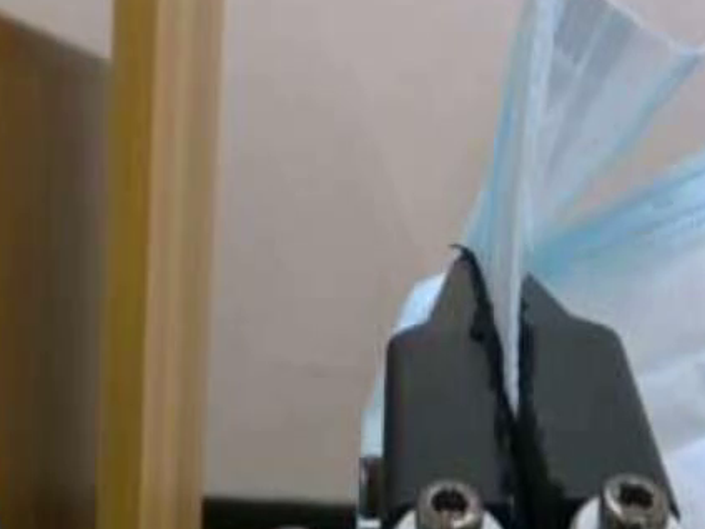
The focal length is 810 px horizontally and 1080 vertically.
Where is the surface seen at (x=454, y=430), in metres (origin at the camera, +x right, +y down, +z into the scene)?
(0.014, 0.017, 0.112)

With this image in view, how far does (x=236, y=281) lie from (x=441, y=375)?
3.433 ft

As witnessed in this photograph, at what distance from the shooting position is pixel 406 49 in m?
1.117

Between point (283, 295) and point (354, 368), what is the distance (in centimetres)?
12.9

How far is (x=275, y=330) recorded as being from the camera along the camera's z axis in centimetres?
116.0

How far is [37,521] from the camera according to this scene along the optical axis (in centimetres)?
56.5

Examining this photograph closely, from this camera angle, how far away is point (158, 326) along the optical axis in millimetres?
462

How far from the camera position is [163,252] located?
1.525 ft

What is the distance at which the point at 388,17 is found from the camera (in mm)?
1112

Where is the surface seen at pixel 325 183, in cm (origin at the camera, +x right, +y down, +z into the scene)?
(-3.6, -8.3, 113.9)

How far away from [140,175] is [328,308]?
72.6 cm

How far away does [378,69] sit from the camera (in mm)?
1121

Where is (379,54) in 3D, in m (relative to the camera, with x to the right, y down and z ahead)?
(0.039, -0.215, 1.119)

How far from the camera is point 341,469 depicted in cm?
118.0

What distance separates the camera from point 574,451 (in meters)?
0.103
